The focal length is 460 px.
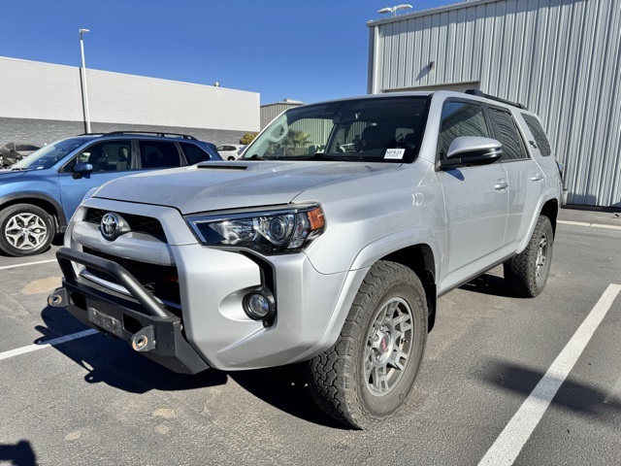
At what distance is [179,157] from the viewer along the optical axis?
299 inches

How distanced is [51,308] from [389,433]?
11.5 ft

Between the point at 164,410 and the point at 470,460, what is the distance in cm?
172

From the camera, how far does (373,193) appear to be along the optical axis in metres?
2.41

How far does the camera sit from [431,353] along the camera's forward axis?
137 inches

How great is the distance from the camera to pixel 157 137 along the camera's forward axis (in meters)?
7.51

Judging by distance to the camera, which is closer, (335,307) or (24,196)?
(335,307)

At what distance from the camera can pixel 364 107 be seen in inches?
141

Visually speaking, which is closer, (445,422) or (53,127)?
(445,422)

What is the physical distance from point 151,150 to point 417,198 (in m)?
5.78

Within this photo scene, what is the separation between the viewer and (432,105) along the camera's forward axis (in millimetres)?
3217

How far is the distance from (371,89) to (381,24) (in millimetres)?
2028

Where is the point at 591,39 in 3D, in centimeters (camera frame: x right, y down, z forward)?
(708, -488, 1168)

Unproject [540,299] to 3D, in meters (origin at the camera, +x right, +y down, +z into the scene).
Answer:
(2.40, 0.69, 4.83)

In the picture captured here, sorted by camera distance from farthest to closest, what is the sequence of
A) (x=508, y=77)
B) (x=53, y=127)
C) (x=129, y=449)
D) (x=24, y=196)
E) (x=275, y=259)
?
(x=53, y=127) → (x=508, y=77) → (x=24, y=196) → (x=129, y=449) → (x=275, y=259)

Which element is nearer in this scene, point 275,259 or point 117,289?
point 275,259

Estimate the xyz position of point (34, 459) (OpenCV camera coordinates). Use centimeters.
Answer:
(-136, 112, 229)

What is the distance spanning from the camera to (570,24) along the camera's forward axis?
11.9 metres

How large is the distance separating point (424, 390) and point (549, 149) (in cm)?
358

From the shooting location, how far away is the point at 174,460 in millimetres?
2289

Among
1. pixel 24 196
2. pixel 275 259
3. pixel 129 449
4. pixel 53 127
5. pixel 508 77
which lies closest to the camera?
pixel 275 259

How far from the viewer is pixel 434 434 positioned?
250cm

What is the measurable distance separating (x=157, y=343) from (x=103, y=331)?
0.60 metres
